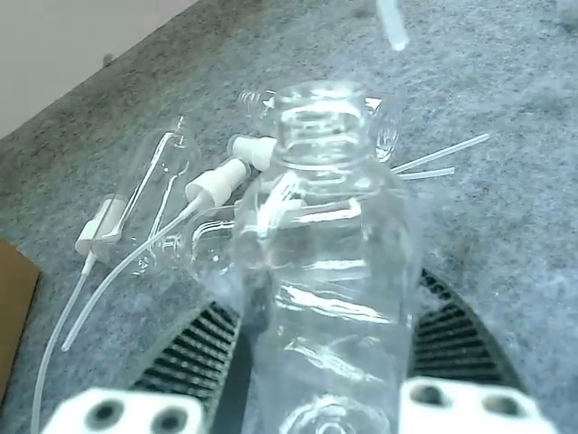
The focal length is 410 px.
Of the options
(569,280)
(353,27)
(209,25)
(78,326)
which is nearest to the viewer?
(569,280)

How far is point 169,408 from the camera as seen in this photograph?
0.078 meters

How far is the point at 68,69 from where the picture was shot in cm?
41.2

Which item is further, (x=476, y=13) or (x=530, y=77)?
(x=476, y=13)

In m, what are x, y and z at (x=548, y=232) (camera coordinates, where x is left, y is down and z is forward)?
(-0.123, 0.008, 0.193)

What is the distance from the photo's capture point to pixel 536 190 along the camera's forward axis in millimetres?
208

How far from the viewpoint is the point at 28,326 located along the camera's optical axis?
0.791ft

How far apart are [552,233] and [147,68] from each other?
1.213 feet

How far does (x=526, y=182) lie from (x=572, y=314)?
0.074 metres

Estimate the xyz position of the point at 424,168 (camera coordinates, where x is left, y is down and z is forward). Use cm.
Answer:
(-7.9, -2.7, 23.6)

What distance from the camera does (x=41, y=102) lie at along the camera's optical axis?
1.338 feet

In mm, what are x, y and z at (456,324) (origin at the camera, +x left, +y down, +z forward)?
(-41, 26, 100)

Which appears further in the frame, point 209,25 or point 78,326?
point 209,25

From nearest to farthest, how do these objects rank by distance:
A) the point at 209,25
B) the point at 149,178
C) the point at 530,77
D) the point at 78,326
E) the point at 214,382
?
1. the point at 214,382
2. the point at 78,326
3. the point at 530,77
4. the point at 149,178
5. the point at 209,25

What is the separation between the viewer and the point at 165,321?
21.8 cm

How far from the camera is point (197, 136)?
314 mm

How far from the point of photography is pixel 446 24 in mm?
318

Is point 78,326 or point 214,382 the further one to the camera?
point 78,326

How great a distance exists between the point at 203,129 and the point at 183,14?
21.6cm

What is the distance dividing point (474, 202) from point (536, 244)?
0.036 meters

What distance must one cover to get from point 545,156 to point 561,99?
48mm

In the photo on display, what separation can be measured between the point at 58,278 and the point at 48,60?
0.824 ft

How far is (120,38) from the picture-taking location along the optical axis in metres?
0.435
